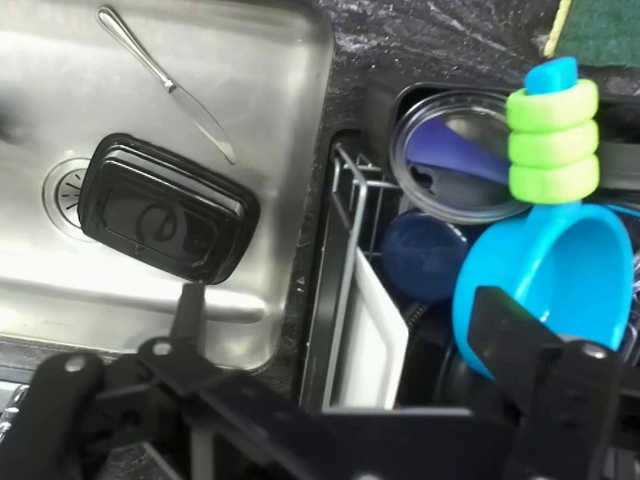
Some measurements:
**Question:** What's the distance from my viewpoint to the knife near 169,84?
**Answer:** 22.2 inches.

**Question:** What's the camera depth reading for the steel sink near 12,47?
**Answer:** 21.9 inches.

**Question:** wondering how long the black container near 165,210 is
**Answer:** 8.3 inches.

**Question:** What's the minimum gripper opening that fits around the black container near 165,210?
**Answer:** 5.6 inches.

